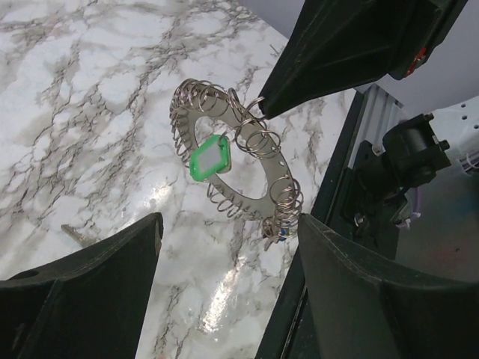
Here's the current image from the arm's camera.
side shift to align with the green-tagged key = 0.015 m to the left
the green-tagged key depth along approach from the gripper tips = 0.050 m
